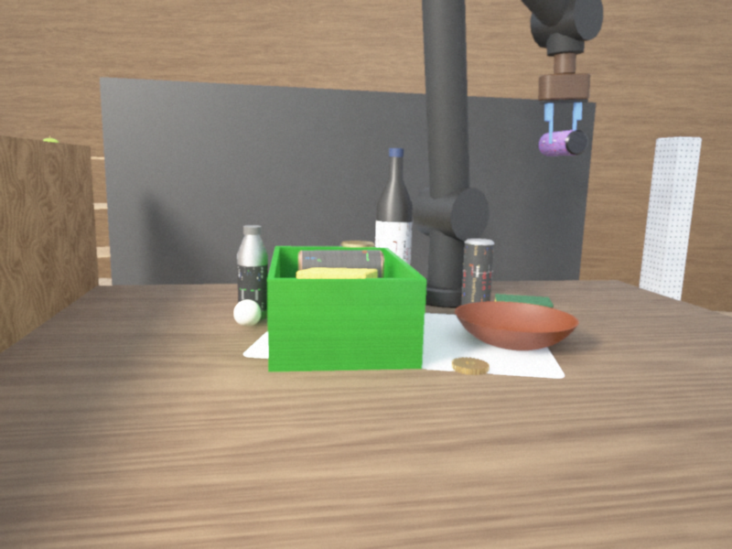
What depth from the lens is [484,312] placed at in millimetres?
929

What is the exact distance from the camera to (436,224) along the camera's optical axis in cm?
106.6

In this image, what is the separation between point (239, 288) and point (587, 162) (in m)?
1.063

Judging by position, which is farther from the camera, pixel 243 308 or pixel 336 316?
pixel 243 308

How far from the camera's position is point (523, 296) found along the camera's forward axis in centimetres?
100.0

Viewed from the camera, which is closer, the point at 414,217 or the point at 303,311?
the point at 303,311

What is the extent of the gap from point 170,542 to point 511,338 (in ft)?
1.725

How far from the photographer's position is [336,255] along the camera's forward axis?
874mm

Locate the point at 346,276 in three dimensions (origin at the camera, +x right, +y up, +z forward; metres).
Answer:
(-0.027, -0.003, 0.778)

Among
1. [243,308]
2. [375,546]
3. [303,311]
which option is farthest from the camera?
[243,308]

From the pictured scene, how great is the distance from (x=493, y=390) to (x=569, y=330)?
0.189 m

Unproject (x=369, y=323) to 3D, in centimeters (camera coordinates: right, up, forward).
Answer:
(0.4, -6.3, 71.5)

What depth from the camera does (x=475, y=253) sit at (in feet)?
3.305

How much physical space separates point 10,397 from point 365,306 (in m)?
0.413

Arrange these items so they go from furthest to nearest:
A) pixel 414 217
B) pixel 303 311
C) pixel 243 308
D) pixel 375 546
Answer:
pixel 414 217
pixel 243 308
pixel 303 311
pixel 375 546

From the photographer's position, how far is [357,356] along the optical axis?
0.722m

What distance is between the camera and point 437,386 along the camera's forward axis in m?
0.678

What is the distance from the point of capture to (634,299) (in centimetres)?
118.6

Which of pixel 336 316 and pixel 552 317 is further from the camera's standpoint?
pixel 552 317

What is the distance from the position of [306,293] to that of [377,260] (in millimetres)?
206

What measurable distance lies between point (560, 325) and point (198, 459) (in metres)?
0.595

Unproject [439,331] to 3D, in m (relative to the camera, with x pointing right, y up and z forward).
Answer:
(0.120, -0.093, 0.910)

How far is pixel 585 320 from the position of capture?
1004 mm
